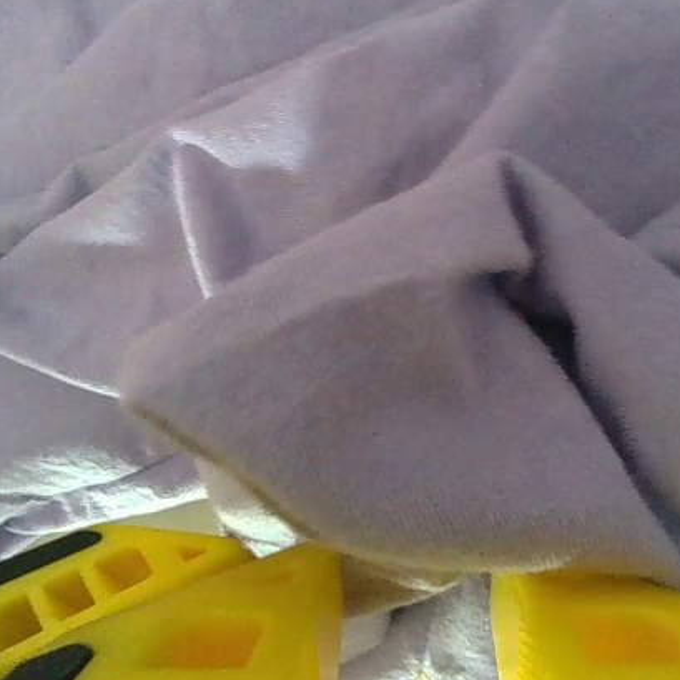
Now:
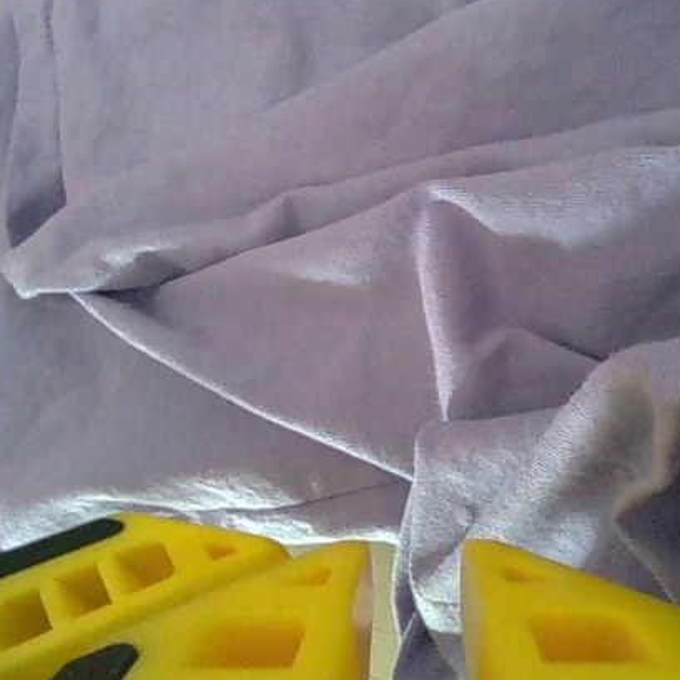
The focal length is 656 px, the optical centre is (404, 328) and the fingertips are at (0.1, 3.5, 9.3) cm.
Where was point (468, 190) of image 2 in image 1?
[199, 129]
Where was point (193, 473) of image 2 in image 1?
[35, 453]
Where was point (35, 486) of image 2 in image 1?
out of view
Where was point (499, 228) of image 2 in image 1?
[233, 162]
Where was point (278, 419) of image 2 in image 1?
[91, 386]
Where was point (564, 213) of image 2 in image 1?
[275, 136]
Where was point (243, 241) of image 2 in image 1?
[35, 216]
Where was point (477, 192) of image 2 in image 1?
[206, 129]
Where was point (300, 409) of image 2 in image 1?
[109, 373]
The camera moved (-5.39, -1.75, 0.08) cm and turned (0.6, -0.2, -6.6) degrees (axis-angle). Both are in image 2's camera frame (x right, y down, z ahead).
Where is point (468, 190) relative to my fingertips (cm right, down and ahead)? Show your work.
Match in image 1: (199, 129)
Lens distortion: small
With the camera's turn undone = (199, 129) rotated by (-0.6, 0.2, 6.6) degrees = (226, 115)
Shift in x = 226 − 468 = -242 px
Pixels from centre = 226 − 404 = -178 px
Depth = (focal length × move right − pixels from centre × move ahead) ÷ shift = (656 × (-5.39) − (-178) × 0.08) ÷ (-242) = (-3535.84 − (-14.24)) ÷ (-242) = -3521.6 ÷ (-242) = 14.6 cm
Right of the camera = (x − centre x) × depth ÷ focal length = (468 − 404) × 14.6 ÷ 656 = 1.4 cm
Down from the camera = (y − centre y) × depth ÷ focal length = (190 − 328) × 14.6 ÷ 656 = -3.1 cm
From the fingertips = (right, down, depth) − fingertips = (1.4, -3.1, 14.6) − (0.1, 3.5, 9.3) = (1.3, -6.6, 5.3) cm
Would closing now pinch that exact spot? no
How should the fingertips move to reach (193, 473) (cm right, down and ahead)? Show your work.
Match in image 1: (35, 453)
Lens distortion: small
With the camera's turn undone = (35, 453) rotated by (-0.6, 0.2, 6.6) degrees = (25, 417)
Shift in x = 25 − 193 = -168 px
Pixels from centre = 25 − 404 = -379 px
Depth = (focal length × move right − pixels from centre × move ahead) ÷ shift = (656 × (-5.39) − (-379) × 0.08) ÷ (-168) = (-3535.84 − (-30.32)) ÷ (-168) = -3505.52 ÷ (-168) = 20.9 cm
Right of the camera = (x − centre x) × depth ÷ focal length = (193 − 404) × 20.9 ÷ 656 = -6.7 cm
Down from the camera = (y − centre y) × depth ÷ focal length = (473 − 328) × 20.9 ÷ 656 = 4.6 cm
From the fingertips = (right, down, depth) − fingertips = (-6.7, 4.6, 20.9) − (0.1, 3.5, 9.3) = (-6.8, 1.1, 11.6) cm
Would closing now pinch that exact spot? no
